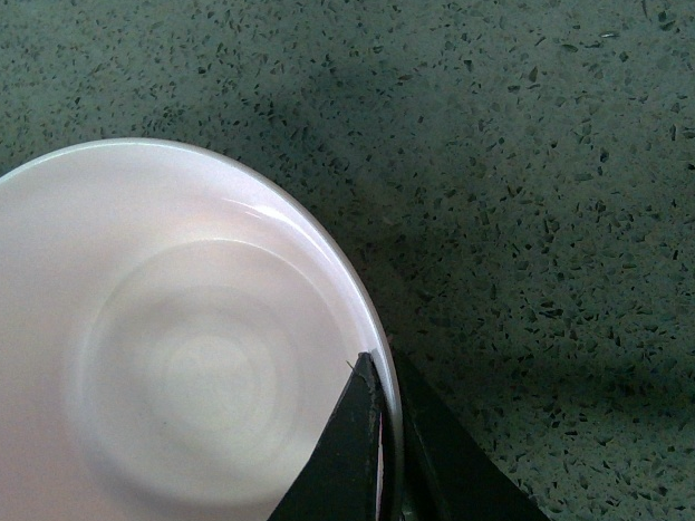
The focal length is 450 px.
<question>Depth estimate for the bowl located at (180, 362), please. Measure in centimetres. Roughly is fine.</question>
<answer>13</answer>
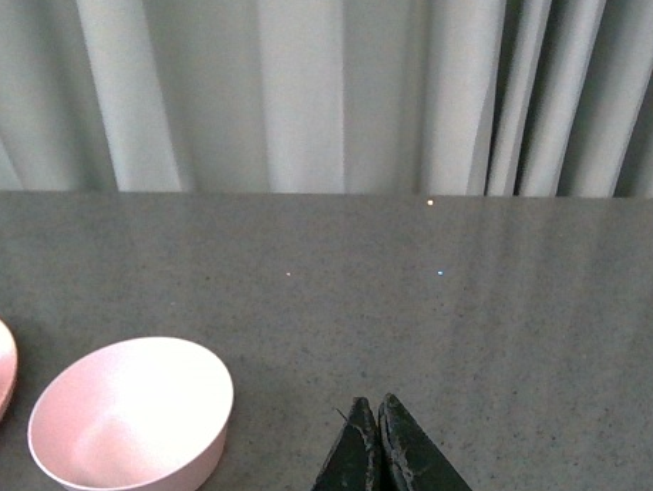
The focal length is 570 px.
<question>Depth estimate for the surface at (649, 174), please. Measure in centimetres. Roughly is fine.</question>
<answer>66</answer>
